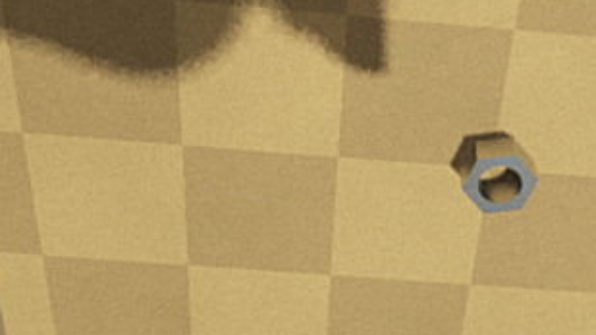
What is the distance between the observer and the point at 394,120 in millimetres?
245

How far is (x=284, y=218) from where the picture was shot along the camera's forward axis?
0.881 feet

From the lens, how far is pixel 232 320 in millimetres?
294

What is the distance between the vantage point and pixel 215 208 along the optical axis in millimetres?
269

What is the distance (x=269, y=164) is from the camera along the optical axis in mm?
258
